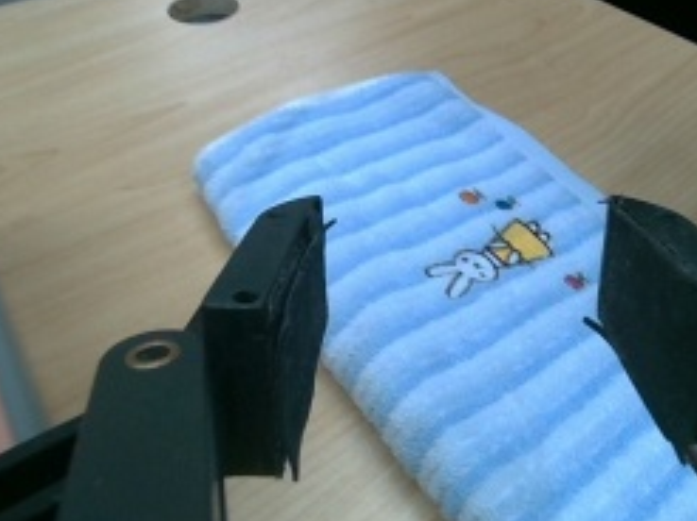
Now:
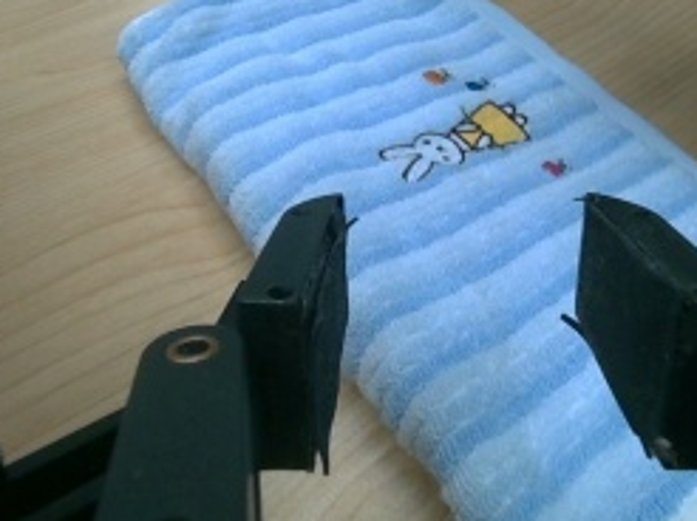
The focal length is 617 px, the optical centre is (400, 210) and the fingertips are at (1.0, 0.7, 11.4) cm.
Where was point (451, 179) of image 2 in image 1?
[488, 295]
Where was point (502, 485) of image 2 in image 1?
out of view
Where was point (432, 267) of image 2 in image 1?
[476, 377]
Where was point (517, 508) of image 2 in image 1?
out of view
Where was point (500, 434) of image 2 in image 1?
out of view
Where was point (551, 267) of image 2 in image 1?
[576, 376]
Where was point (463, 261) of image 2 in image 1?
[501, 371]
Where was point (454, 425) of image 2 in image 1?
[504, 520]
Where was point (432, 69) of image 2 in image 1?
[466, 189]
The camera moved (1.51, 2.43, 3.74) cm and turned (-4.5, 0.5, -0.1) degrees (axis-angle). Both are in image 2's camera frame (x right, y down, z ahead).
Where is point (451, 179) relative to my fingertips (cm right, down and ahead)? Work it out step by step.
Same point in image 1: (488, 295)
Lens distortion: small
Corrected for the turn = (488, 295) rotated by (4.5, -0.5, 0.1) degrees = (482, 246)
Disparity in y = 246 - 179 = 67 px
Pixels from centre = 246 - 210 = 36 px
Depth = (focal length × move down - pixels from centre × move ahead) / disparity = (617 × 2.43 - 36 × 3.74) / 67 = (1499.31 - 134.64) / 67 = 1364.67 / 67 = 20.4 cm
Right of the camera = (x - centre x) × depth / focal length = (451 - 400) × 20.4 / 617 = 1.7 cm
Down from the camera = (y - centre y) × depth / focal length = (179 - 210) × 20.4 / 617 = -1.0 cm
Offset = (right, down, depth) - fingertips = (1.7, -1.0, 20.4) - (1.0, 0.7, 11.4) = (0.7, -1.7, 9.0) cm
If I closed now, would that point be between the fingertips? no
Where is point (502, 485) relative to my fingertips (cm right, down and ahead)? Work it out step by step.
Same point in image 1: out of view, so can't triangulate
Depth ≈ 14.2 cm
Right of the camera = (x - centre x) × depth / focal length = (502 - 400) × 14.2 / 617 = 2.3 cm
Down from the camera = (y - centre y) × depth / focal length = (485 - 210) × 14.2 / 617 = 6.3 cm
Offset = (right, down, depth) - fingertips = (2.3, 6.3, 14.2) - (1.0, 0.7, 11.4) = (1.3, 5.6, 2.8) cm
If I closed now, would that point be between the fingertips? no
